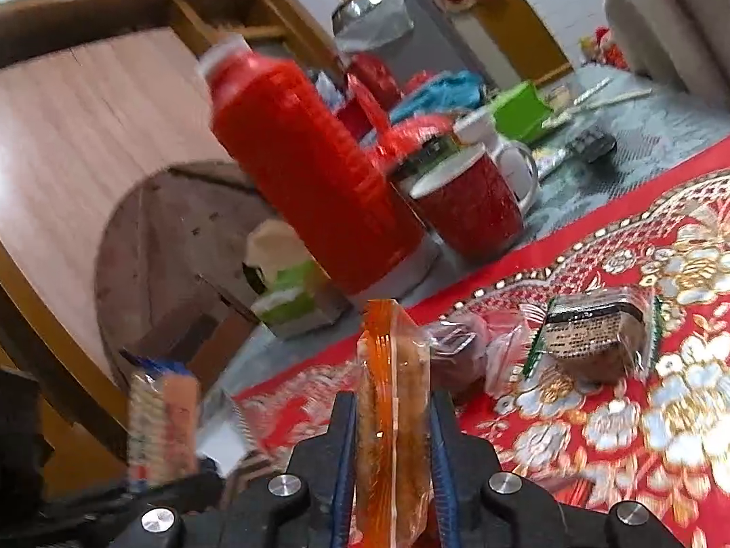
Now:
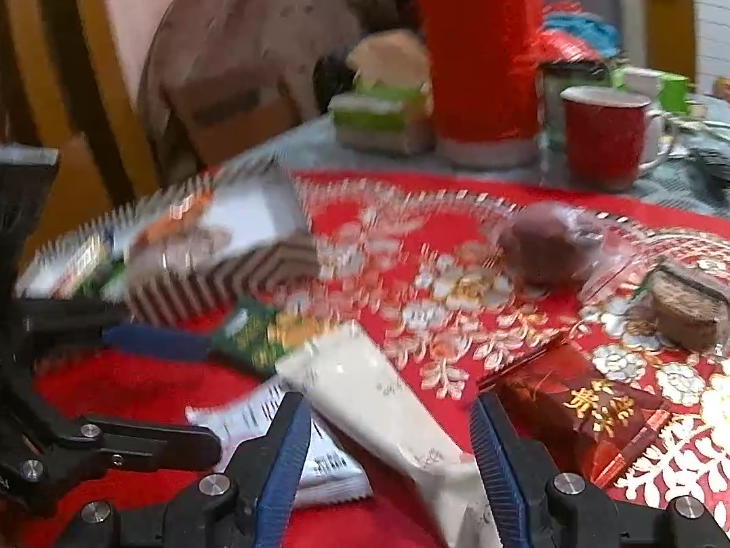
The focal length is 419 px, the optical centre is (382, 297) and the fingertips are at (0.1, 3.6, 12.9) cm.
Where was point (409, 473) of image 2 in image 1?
out of view
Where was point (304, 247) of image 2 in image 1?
[258, 465]
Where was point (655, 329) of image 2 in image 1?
[572, 382]
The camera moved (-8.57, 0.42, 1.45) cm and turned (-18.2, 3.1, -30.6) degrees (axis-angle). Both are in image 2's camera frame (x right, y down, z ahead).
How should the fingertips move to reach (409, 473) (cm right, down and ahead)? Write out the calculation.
Same point in image 1: out of view, so can't triangulate
Depth by eye ≈ 14.3 cm
Right of the camera ≈ 1.0 cm
Down from the camera ≈ 6.4 cm
From the fingertips = (right, down, depth) - fingertips = (1.0, 6.4, 14.3) - (0.1, 3.6, 12.9) = (0.9, 2.8, 1.4) cm
Would closing now pinch that exact spot? no
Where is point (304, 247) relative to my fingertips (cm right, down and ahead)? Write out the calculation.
Same point in image 1: (258, 465)
Lens distortion: too large to triangulate
Depth by eye ≈ 28.1 cm
Right of the camera ≈ -5.3 cm
Down from the camera ≈ -3.5 cm
From the fingertips = (right, down, depth) - fingertips = (-5.3, -3.5, 28.1) - (0.1, 3.6, 12.9) = (-5.4, -7.1, 15.2) cm
Would closing now pinch that exact spot? no
